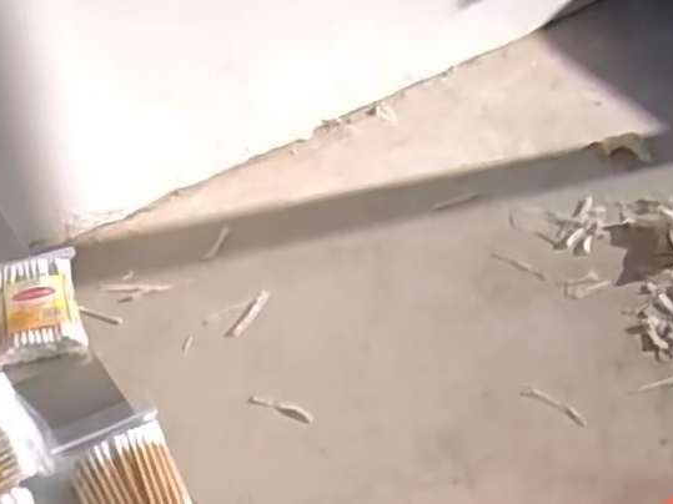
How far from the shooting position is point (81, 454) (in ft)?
1.62

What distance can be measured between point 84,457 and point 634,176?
3.686 feet

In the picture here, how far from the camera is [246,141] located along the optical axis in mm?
1304

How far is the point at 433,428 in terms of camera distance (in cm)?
104.1

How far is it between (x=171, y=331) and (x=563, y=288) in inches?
22.26

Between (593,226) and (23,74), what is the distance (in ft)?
2.83

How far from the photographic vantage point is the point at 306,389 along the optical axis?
1.06 meters

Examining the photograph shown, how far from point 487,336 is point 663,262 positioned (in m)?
0.33

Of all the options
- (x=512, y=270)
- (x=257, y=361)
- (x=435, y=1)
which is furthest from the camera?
(x=435, y=1)

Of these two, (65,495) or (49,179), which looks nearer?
(65,495)

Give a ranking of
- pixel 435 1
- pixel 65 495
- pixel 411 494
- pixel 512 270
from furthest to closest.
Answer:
pixel 435 1 → pixel 512 270 → pixel 411 494 → pixel 65 495

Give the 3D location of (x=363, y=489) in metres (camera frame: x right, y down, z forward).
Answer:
(0.033, 0.283, 0.979)

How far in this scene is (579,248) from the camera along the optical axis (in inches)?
49.99

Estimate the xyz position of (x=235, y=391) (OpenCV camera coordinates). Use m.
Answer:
(-0.130, 0.179, 1.056)

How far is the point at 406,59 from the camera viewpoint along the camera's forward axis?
142.1 cm

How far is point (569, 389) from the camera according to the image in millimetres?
1107

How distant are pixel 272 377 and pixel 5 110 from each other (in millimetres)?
474

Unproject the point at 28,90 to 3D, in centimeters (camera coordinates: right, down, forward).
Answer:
(-38.8, -20.4, 102.7)

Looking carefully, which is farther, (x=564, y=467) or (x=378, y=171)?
(x=378, y=171)

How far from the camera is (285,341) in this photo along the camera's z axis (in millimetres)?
1122

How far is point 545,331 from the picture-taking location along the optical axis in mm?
1161

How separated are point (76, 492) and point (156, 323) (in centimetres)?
63.7
